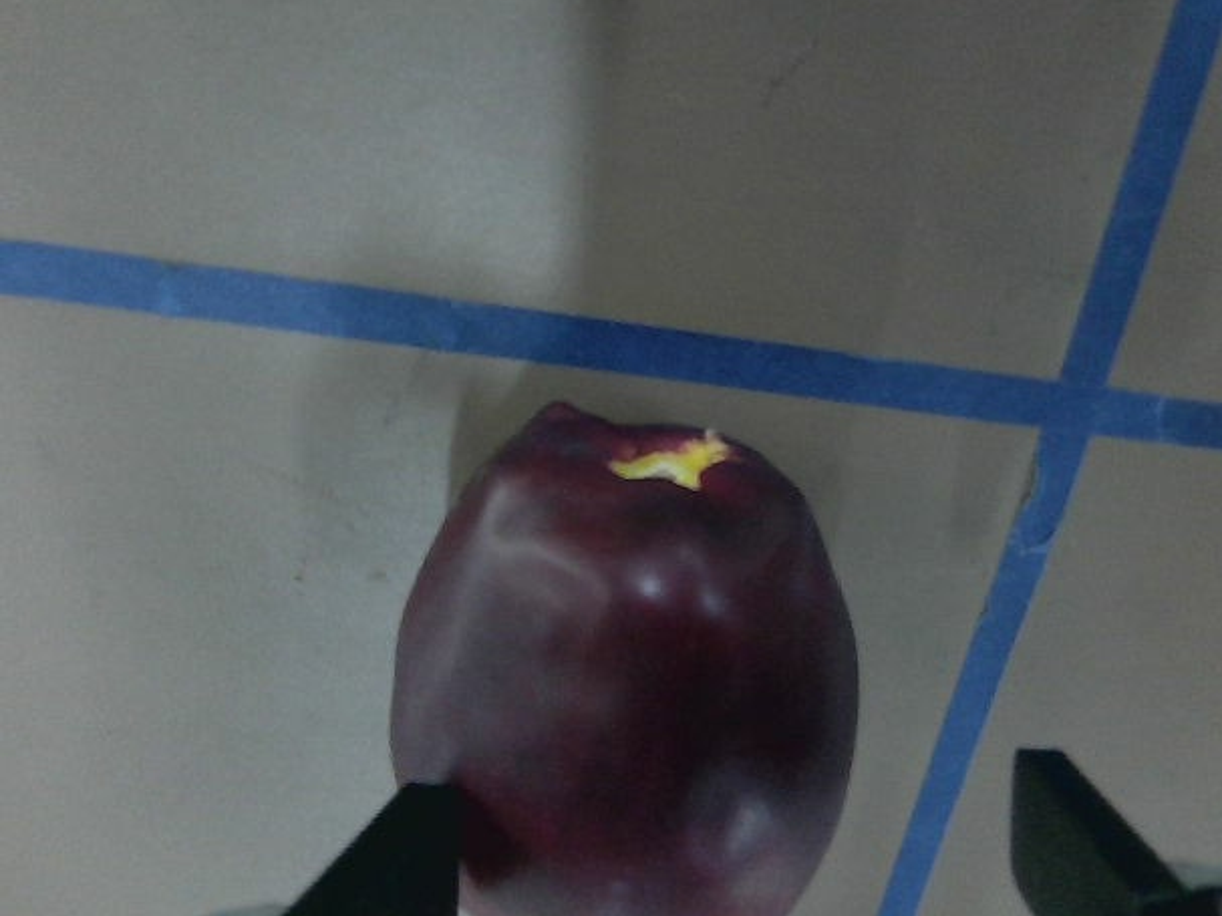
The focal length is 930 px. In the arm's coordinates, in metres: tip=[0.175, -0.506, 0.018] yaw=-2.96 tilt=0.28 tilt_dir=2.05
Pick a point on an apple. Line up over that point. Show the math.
Apple: at (629, 667)
Where the gripper would land: (722, 773)
Offset right in the picture ~ -0.016 m
Offset up in the picture ~ 0.035 m
Picture right, in the arm's axes = (cos(yaw), sin(yaw)) = (cos(-2.96), sin(-2.96)) = (-0.984, -0.181)
Picture up, in the arm's axes = (-sin(yaw), cos(yaw)) = (0.181, -0.984)
Move = offset right * picture right + offset up * picture up = -0.016 * (-0.984, -0.181) + 0.035 * (0.181, -0.984) = (0.022, -0.032) m
Target = tip + move = (0.175, -0.506) + (0.022, -0.032) = (0.197, -0.538) m
Length of the move = sqrt(0.022**2 + (-0.032)**2) = 0.039 m
Lined up already (within 0.02 m)? 0.039 >= 0.02, so no
